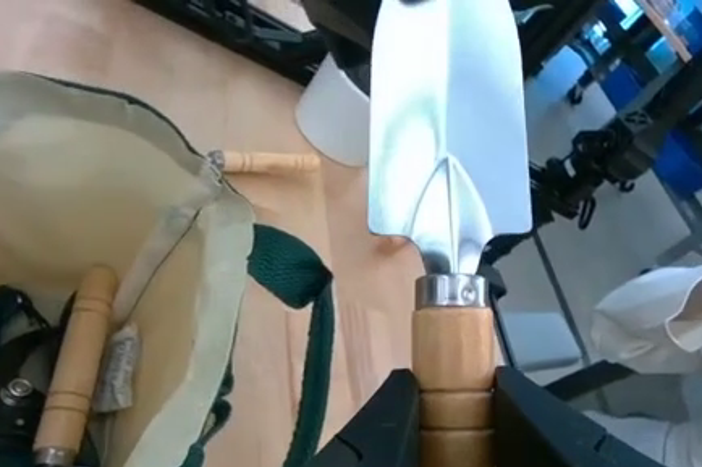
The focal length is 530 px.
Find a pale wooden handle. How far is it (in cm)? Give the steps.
Pixel: (73, 385)
Edge pixels: (56, 447), (105, 266)
Span in the image = √((105 − 56)² + (447 − 266)²) = 188 px
Real span ≈ 7.6 cm
Distance from the camera = focal length × real span / span in the image = 530 × 7.6 / 188 = 21.4 cm
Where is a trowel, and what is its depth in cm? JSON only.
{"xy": [450, 196], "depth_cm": 10.1}
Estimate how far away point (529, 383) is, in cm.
9.5
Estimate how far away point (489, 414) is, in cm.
9.6
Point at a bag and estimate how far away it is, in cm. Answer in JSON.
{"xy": [44, 180], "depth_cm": 17.6}
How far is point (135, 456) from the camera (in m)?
0.144
